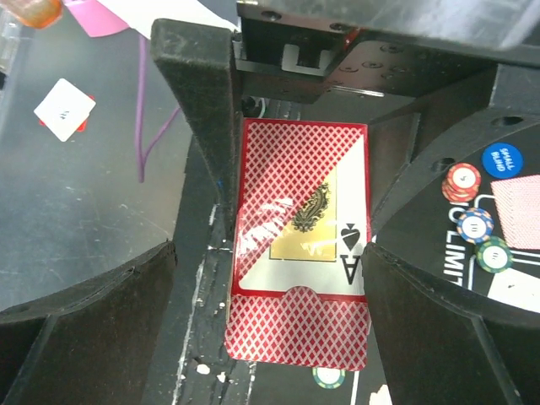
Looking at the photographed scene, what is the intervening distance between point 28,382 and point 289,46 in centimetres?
12.2

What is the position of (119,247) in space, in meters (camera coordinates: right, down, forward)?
(-0.232, 0.064, 0.506)

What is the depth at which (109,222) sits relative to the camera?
51.6 cm

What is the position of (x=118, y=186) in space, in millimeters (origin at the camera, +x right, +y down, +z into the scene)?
(-242, -32, 525)

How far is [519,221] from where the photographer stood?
1.396ft

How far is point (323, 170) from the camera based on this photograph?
0.531ft

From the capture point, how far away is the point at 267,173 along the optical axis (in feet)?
0.537

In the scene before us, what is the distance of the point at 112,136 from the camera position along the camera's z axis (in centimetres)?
54.2

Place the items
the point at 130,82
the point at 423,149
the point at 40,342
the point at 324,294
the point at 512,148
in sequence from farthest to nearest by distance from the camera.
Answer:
the point at 130,82, the point at 512,148, the point at 324,294, the point at 423,149, the point at 40,342

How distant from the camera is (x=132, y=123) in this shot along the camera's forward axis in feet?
1.770

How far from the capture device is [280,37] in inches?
4.53

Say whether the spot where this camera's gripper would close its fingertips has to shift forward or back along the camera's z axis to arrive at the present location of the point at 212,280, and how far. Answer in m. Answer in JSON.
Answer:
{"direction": "forward", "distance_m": 0.328}

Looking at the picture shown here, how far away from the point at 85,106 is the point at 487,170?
0.631m

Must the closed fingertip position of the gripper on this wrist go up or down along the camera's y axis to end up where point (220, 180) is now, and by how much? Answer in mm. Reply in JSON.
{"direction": "up", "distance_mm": 31}

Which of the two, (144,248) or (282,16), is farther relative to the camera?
(144,248)

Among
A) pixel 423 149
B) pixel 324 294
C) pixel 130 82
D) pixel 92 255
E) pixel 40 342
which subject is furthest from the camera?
pixel 130 82

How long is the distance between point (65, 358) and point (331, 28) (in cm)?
10.4

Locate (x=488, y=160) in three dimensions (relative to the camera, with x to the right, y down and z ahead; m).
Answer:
(0.294, -0.061, 0.442)

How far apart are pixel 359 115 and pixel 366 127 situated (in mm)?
338

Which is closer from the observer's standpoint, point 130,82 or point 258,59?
point 258,59

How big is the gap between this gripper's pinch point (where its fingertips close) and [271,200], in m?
0.025

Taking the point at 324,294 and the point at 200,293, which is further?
the point at 200,293

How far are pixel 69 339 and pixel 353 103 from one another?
1.581 feet

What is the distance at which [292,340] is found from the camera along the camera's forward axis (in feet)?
0.493

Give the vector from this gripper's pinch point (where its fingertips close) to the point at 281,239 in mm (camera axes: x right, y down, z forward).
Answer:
(7, -4, 7)

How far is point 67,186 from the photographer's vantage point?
0.540m

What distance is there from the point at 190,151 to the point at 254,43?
1.354 ft
